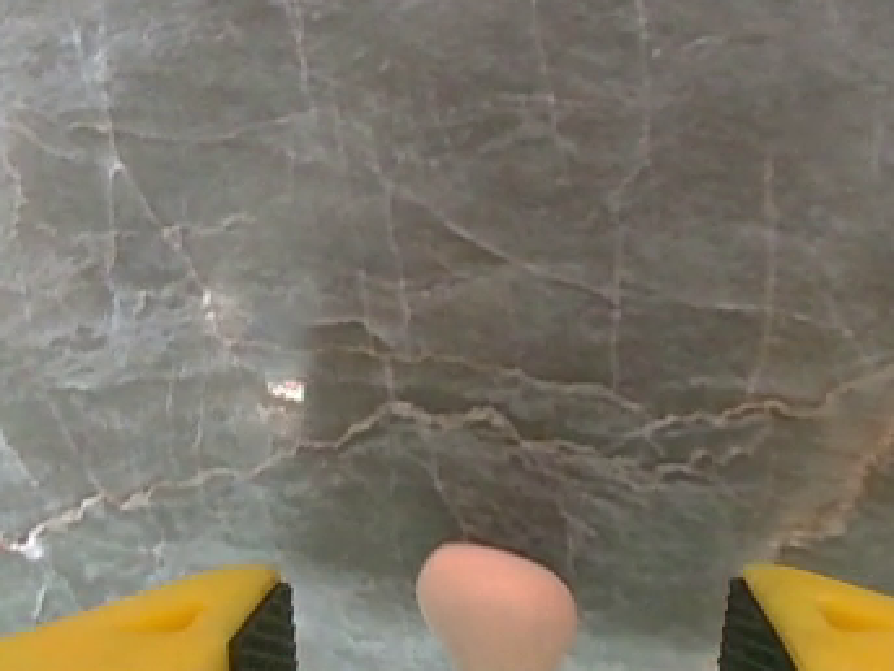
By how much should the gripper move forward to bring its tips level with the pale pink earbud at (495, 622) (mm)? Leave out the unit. 7
